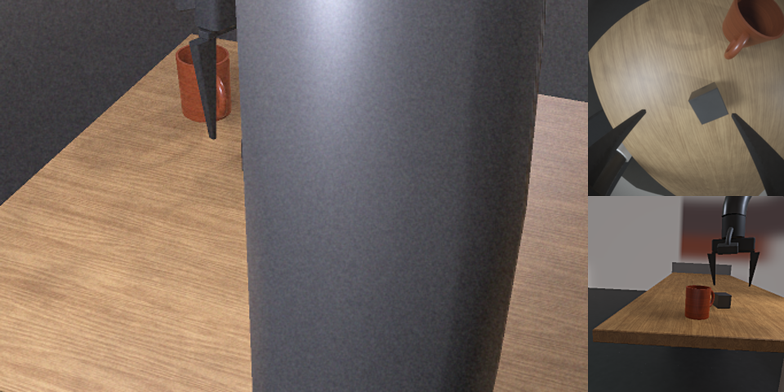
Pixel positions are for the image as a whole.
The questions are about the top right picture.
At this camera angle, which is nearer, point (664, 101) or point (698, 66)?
point (698, 66)

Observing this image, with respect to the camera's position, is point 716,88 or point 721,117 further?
point 721,117

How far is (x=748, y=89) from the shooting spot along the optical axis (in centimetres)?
16.3

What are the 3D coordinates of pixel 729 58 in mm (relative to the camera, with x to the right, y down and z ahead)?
(52, -48, 108)

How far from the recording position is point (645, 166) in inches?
12.92

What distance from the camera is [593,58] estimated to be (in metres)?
0.20

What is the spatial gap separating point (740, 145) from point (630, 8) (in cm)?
168.5

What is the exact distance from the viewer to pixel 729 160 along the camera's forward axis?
0.24 metres

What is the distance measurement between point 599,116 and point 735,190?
145.0 centimetres

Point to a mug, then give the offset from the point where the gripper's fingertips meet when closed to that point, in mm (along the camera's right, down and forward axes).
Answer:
[755,21], offset (113, -151, -13)

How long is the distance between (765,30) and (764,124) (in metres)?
0.20

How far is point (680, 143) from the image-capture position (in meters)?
0.23

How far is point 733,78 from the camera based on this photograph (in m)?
0.16

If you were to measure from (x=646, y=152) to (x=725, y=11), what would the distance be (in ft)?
1.38

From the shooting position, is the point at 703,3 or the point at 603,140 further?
the point at 703,3

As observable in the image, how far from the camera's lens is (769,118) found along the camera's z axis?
0.564 feet

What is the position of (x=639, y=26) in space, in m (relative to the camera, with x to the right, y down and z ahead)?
(-0.101, -0.147, 0.156)

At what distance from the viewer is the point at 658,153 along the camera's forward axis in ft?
0.89

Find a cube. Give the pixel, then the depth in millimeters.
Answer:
(708, 103), 138 millimeters
